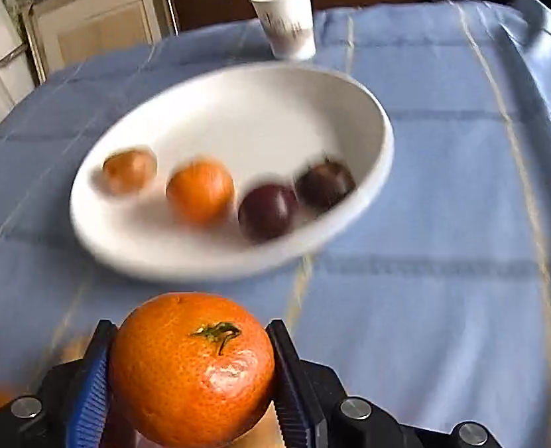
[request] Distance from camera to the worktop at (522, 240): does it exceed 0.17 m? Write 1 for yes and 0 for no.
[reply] 1
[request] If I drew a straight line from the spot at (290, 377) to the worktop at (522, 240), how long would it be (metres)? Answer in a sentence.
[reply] The distance is about 0.214 m.
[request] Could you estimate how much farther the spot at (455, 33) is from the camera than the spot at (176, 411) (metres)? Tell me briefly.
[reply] 0.354 m, approximately.
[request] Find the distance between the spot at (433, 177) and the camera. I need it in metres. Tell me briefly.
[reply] Maybe 0.287 m.
